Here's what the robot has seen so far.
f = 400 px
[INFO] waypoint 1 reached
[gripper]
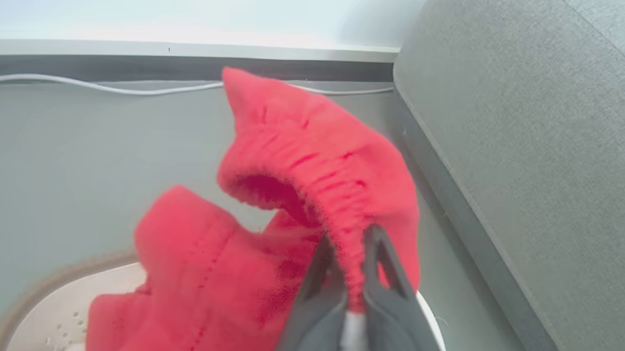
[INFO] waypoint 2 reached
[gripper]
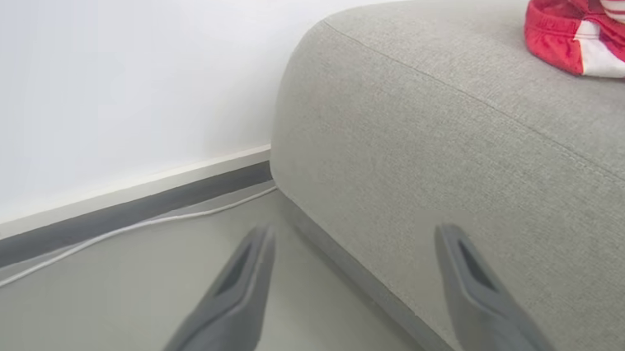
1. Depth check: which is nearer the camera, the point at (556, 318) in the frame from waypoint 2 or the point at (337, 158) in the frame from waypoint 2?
The point at (556, 318) in the frame from waypoint 2
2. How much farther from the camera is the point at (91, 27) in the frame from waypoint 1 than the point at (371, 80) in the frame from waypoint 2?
17.6 centimetres
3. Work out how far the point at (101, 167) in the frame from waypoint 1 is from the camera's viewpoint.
~52.9 centimetres
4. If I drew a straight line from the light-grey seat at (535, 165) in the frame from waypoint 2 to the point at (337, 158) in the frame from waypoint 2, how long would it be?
~20.8 centimetres
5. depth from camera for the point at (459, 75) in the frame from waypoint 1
~48.5 centimetres
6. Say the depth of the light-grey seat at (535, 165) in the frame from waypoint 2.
~28.0 centimetres
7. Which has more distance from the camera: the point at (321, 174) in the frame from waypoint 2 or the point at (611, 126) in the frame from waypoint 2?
The point at (321, 174) in the frame from waypoint 2
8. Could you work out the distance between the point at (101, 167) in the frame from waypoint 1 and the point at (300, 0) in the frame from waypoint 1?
~36.2 centimetres
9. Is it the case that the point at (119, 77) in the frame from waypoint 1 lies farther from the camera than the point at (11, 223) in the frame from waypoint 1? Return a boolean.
True
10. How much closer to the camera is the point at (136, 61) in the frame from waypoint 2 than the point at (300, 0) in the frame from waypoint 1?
10.0 centimetres
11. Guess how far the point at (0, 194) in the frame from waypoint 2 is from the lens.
~51.2 centimetres
